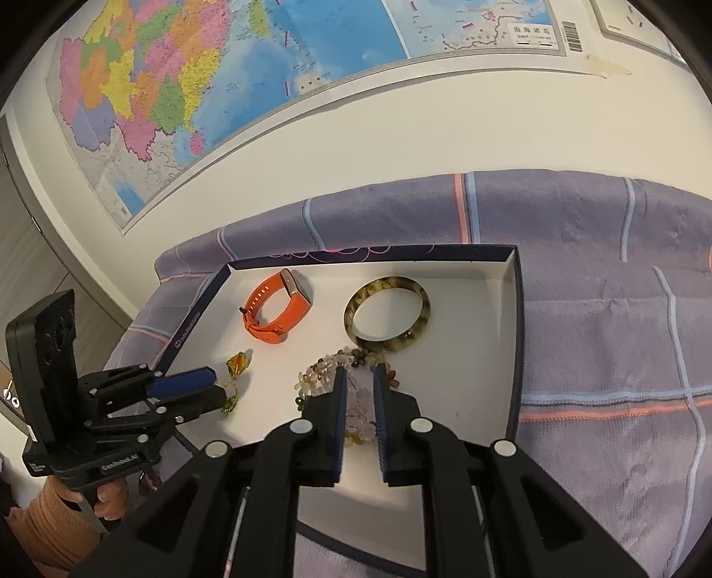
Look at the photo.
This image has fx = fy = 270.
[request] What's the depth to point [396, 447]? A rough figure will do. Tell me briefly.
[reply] The depth is 3 in.
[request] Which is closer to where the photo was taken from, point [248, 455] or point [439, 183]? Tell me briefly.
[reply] The nearer one is point [248, 455].
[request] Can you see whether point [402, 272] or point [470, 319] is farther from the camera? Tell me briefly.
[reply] I'd go with point [402, 272].
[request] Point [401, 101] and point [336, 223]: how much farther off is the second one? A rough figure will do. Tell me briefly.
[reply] Just about 4 in.
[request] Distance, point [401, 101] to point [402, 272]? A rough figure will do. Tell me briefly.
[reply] Roughly 6 in.
